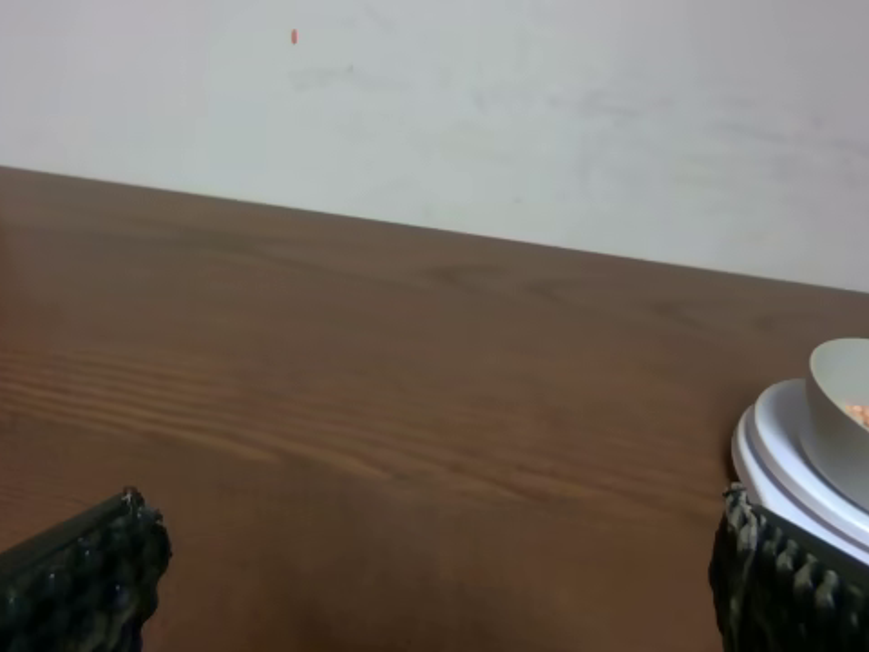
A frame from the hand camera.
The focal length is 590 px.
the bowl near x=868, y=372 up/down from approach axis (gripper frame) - 10.0 centimeters down
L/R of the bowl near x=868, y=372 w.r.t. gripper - Right
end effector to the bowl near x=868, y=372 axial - 22.1 centimeters
